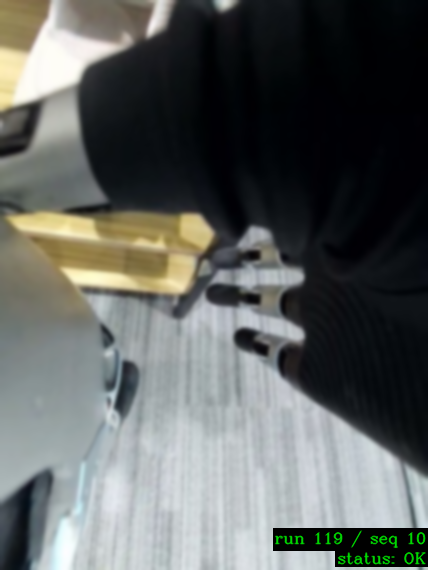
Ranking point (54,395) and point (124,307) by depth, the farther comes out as point (124,307).
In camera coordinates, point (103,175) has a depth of 0.051 meters.
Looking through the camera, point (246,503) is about 0.481 meters away.
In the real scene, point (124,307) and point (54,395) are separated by 0.485 meters, point to point.
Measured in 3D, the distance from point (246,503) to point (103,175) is 0.616 meters.
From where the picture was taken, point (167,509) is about 0.458 meters away.
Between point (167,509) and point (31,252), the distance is 0.567 meters.
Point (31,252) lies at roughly 0.064 meters from the camera.
